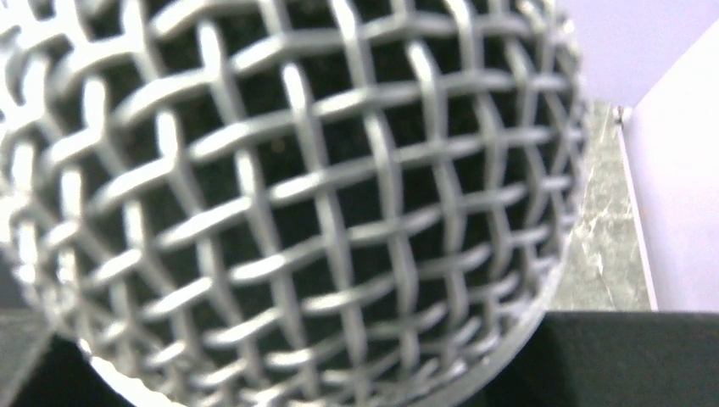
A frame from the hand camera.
Quick one: point column 654, row 206 or point column 544, row 175, which is farther out from the camera? Format: JSON
Answer:
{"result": "point column 654, row 206"}
whats closer to the camera point column 259, row 61 or point column 693, row 306
Format: JSON
Answer:
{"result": "point column 259, row 61"}
Quick one: depth of point column 667, row 226 (meters)? Format: JSON
Answer:
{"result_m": 0.528}
Compute the depth of point column 627, row 152 in camera coordinates. I need it in meters. Format: JSON
Answer:
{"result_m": 0.613}
